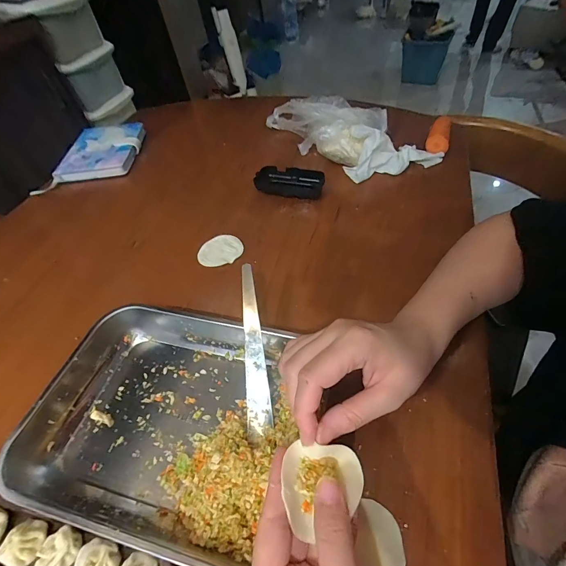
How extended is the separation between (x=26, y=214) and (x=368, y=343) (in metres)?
0.628

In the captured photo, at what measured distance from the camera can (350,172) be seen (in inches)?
21.45

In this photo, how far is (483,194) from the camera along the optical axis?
888 mm

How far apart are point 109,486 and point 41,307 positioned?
0.286m

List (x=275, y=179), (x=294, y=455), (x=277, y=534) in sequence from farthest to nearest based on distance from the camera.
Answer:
(x=275, y=179) > (x=294, y=455) > (x=277, y=534)

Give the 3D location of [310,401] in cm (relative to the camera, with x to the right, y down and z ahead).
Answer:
(1.9, 7.8, 21.4)

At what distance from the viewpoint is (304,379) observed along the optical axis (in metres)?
0.214

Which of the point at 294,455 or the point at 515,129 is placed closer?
the point at 294,455

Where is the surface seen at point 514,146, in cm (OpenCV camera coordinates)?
(60.5, -35.4, 80.5)

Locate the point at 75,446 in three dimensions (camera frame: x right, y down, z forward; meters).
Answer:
(-0.192, 0.153, 0.320)

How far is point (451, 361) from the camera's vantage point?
31.4cm

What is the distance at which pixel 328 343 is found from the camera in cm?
23.2

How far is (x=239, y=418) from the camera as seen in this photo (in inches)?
12.17

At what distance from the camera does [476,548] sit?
232 mm

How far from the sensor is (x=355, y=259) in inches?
17.85

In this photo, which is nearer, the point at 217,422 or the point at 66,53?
the point at 217,422

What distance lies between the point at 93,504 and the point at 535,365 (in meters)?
0.503

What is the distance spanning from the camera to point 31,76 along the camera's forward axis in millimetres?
1319

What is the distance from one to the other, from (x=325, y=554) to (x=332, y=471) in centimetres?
5.3

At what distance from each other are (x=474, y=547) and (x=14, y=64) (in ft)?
5.978

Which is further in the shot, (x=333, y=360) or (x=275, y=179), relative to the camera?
(x=275, y=179)

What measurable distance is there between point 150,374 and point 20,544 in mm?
150

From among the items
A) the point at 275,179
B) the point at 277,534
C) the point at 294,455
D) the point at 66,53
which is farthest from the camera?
the point at 66,53
